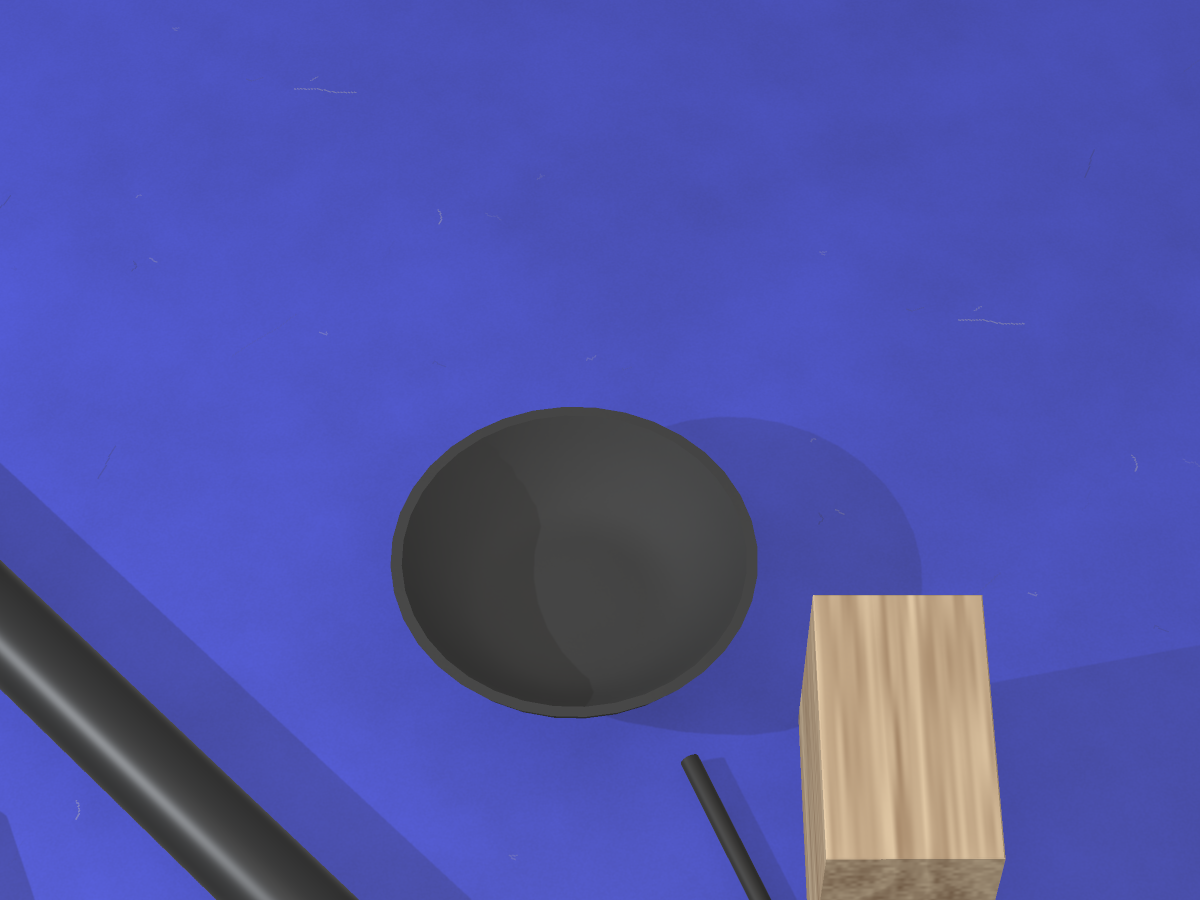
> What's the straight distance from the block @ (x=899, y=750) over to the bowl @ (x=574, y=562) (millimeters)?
approximately 134 millimeters
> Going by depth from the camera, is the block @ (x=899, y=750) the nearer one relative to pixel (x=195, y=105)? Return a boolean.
true
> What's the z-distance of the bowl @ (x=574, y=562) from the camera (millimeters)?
approximately 824 millimeters
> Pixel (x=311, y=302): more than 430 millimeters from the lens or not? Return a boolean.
true
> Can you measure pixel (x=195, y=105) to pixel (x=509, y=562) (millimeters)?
approximately 196 millimeters
